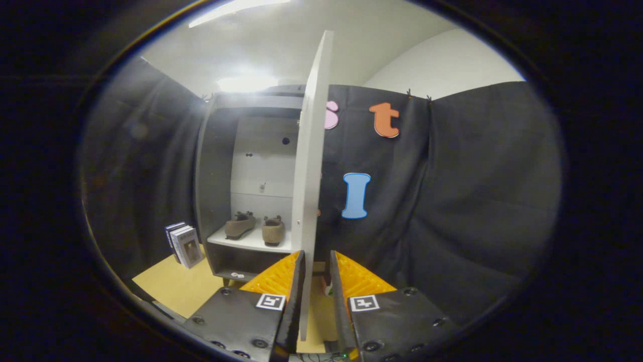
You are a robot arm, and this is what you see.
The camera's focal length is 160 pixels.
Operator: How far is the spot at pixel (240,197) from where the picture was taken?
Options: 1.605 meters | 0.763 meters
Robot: 0.763 meters
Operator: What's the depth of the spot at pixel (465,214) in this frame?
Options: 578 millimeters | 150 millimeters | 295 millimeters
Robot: 578 millimeters
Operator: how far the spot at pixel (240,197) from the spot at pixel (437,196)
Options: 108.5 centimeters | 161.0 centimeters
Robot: 108.5 centimeters
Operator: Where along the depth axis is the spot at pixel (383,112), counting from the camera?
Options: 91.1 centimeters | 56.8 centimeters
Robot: 91.1 centimeters
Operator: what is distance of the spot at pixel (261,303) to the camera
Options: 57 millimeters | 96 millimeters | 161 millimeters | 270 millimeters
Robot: 57 millimeters
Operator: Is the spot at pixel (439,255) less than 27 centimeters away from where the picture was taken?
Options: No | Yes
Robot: No
